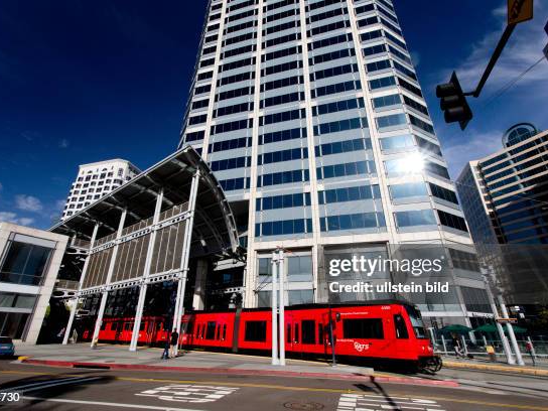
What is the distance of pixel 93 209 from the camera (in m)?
32.8

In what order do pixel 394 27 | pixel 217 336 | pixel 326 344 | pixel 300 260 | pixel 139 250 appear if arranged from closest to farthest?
pixel 326 344, pixel 217 336, pixel 139 250, pixel 300 260, pixel 394 27

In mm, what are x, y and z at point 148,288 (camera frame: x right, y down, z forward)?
(-17419, 11504, 39381)

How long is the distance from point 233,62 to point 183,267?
139ft

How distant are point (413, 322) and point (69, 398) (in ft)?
47.7

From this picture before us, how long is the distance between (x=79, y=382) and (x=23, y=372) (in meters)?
4.43

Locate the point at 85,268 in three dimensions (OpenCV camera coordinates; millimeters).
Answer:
(-21607, 7185, 32160)

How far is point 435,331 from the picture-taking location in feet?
91.0

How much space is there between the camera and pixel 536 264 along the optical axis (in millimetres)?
19096

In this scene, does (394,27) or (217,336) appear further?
(394,27)

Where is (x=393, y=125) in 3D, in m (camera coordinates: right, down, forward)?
(15.45, -10.42, 38.33)

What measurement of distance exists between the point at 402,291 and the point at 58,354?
29.4 m

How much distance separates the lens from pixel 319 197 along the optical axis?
3599cm

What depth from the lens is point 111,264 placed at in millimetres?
28215

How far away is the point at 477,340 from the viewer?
2579 cm

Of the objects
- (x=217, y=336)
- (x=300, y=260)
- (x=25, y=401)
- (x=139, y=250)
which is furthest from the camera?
(x=300, y=260)

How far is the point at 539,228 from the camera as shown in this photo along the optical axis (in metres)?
77.5

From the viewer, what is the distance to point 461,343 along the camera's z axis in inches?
1070

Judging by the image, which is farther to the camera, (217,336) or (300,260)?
(300,260)

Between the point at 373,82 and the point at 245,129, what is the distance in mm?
19598

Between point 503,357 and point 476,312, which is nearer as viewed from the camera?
point 503,357

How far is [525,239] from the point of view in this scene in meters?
80.7

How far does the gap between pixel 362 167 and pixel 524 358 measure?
23.0 m
